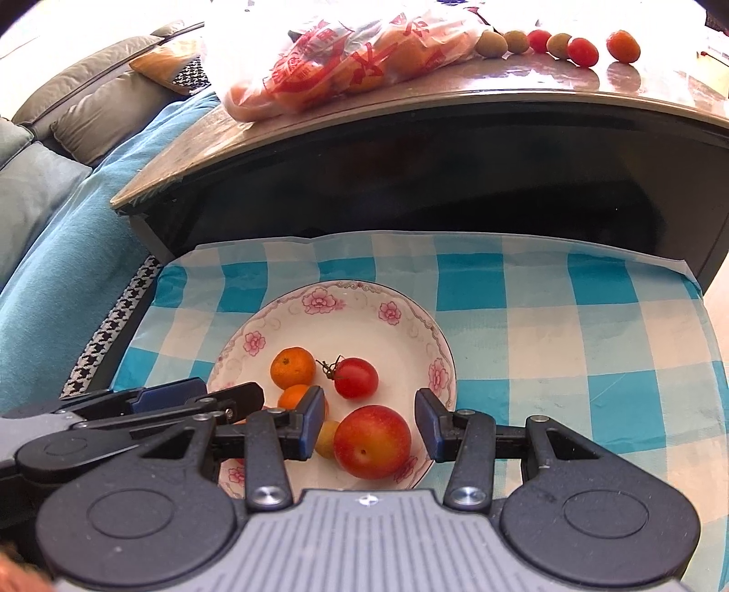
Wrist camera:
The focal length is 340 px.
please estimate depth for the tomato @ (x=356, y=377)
22.0 cm
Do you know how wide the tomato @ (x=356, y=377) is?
2.8 cm
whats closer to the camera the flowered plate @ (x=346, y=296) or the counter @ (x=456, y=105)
the counter
